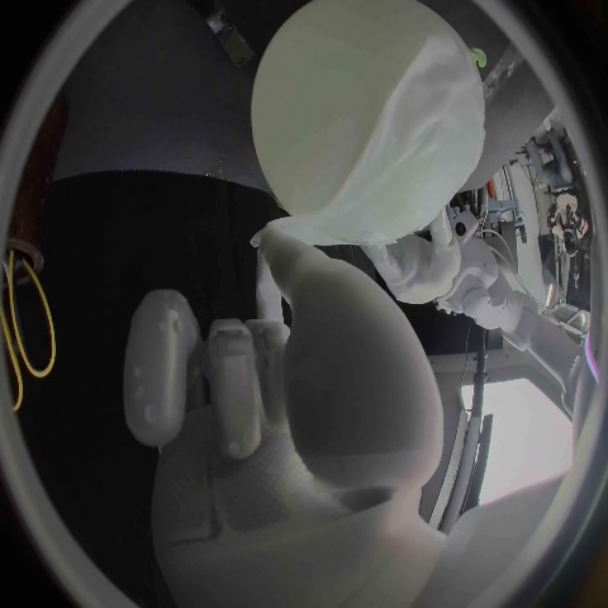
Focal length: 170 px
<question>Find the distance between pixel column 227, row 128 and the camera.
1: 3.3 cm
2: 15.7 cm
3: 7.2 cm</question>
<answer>2</answer>
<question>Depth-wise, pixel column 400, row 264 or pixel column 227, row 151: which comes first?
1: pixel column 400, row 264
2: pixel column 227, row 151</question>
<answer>2</answer>
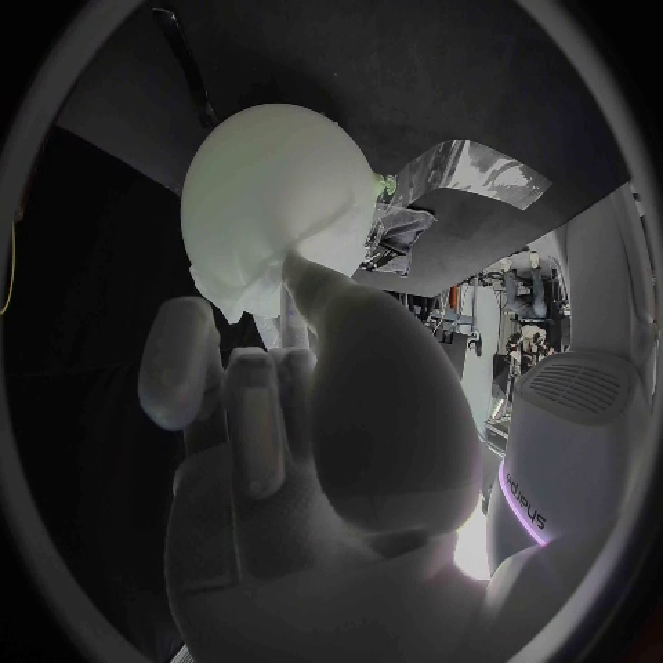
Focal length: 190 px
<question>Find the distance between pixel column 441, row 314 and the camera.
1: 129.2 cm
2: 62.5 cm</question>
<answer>1</answer>
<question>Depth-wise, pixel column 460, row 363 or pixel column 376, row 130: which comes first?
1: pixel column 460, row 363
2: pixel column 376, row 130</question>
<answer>2</answer>
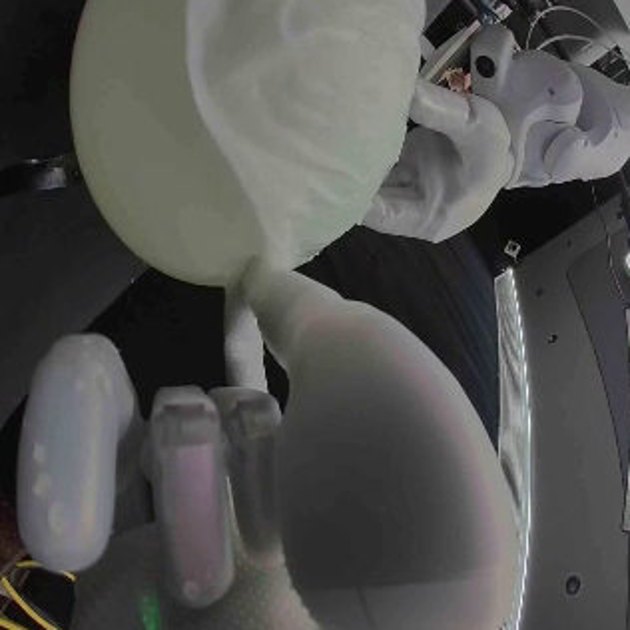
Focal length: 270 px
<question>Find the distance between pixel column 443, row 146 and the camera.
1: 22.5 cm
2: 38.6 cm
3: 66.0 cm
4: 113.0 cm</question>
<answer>1</answer>
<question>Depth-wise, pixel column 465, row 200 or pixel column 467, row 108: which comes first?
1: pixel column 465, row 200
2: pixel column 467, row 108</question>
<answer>2</answer>
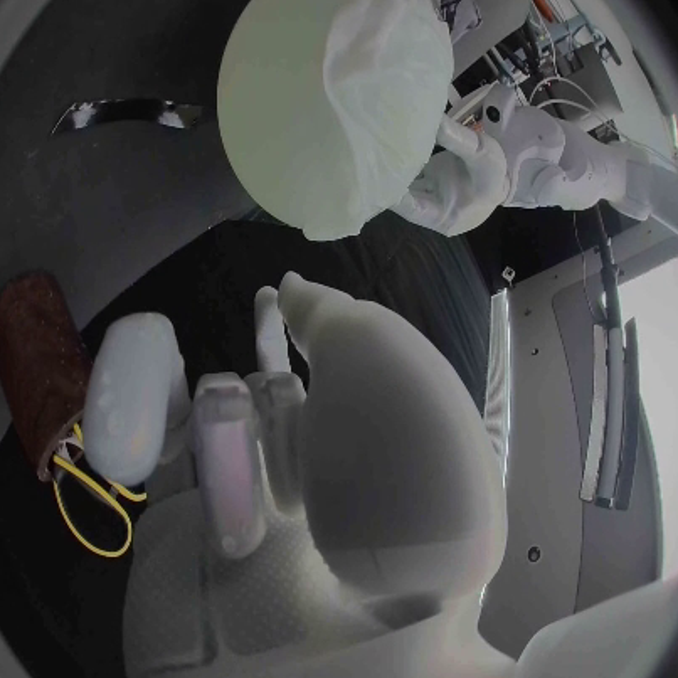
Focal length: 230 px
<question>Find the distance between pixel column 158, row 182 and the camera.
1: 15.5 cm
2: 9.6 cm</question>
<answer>1</answer>
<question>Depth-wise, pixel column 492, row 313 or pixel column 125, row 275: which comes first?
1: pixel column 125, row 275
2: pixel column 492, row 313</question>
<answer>1</answer>
